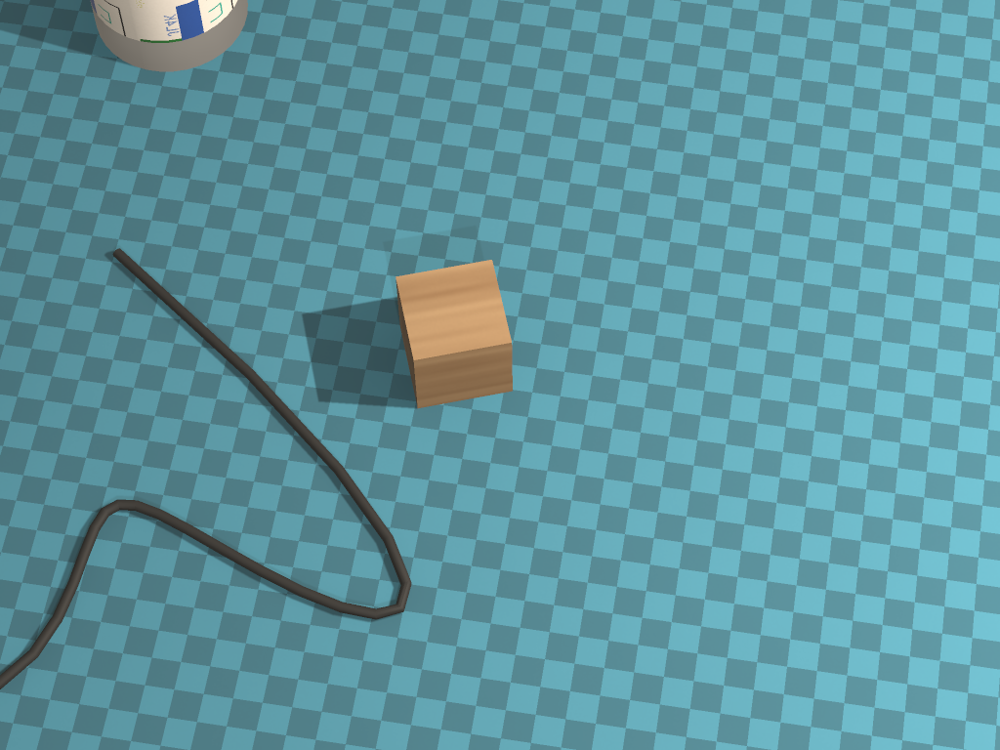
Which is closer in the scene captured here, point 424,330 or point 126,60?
point 424,330

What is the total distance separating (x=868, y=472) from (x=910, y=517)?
0.059 ft

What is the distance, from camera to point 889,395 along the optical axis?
73.2 cm

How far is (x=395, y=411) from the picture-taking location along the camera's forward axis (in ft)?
2.40

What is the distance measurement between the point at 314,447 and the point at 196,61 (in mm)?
144

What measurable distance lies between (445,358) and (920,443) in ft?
0.46

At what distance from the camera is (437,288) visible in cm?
71.9

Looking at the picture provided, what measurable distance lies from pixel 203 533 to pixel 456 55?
183mm

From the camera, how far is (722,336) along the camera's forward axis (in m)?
0.74

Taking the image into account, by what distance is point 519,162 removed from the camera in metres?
0.77

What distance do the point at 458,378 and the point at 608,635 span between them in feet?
0.28

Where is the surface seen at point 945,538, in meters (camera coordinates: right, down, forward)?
(0.126, 0.046, 0.709)

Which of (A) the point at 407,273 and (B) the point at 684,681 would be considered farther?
(A) the point at 407,273

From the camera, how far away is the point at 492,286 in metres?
0.72

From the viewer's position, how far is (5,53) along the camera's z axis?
797mm

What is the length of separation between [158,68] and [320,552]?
0.582ft

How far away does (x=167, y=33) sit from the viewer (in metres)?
0.78

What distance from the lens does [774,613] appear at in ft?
2.29

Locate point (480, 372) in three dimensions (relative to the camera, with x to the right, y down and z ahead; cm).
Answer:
(-0.5, -0.1, 72.1)

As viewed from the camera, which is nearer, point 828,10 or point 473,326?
point 473,326

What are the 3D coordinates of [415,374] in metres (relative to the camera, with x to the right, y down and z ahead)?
(-0.024, 0.000, 0.714)
